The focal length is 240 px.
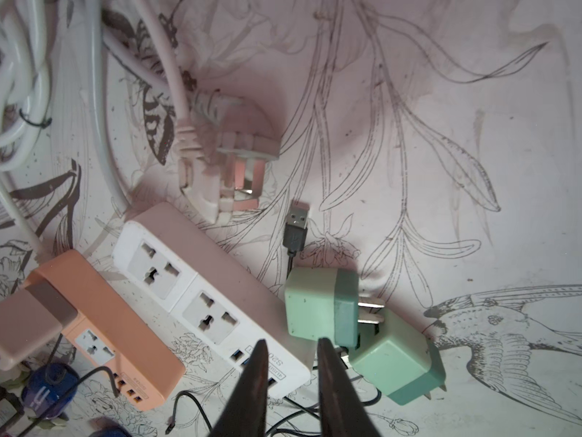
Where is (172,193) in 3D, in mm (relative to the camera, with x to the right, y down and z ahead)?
(-86, -17, 180)

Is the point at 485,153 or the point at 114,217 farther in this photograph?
the point at 114,217

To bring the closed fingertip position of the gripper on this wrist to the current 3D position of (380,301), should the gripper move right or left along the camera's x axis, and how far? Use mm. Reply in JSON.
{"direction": "right", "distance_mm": 60}

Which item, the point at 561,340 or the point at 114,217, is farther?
the point at 114,217

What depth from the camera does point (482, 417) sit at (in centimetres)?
18.7

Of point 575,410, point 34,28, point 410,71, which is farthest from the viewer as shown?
point 575,410

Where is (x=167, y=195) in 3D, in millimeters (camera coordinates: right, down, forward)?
(-91, -16, 181)

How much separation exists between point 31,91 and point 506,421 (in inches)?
15.87

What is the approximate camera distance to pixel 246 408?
6.5 centimetres

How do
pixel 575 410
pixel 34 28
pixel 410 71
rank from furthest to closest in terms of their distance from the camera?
1. pixel 575 410
2. pixel 34 28
3. pixel 410 71

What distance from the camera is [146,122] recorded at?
16.4cm

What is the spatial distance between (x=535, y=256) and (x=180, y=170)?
20.2 cm

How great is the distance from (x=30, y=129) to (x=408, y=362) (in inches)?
11.92

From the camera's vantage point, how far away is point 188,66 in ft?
0.469

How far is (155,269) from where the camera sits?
0.177 m

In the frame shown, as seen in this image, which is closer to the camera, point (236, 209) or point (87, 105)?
point (236, 209)

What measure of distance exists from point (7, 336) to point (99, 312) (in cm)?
5.5

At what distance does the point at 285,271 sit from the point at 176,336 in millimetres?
144

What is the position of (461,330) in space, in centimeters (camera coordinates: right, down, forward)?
(11.3, 6.9, 16.4)

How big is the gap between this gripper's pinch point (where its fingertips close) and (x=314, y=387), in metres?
0.155

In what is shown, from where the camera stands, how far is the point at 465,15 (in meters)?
0.107

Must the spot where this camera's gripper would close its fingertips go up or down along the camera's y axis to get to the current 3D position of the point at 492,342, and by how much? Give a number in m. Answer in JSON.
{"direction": "down", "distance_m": 0.027}

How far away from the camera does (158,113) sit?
0.160 meters

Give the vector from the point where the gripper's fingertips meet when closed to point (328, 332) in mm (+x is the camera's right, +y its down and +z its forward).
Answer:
(23, 18, 61)

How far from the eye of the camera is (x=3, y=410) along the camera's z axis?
0.370m

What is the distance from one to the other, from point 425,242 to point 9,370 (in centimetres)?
55.6

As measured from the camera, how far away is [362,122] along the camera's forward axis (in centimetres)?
13.2
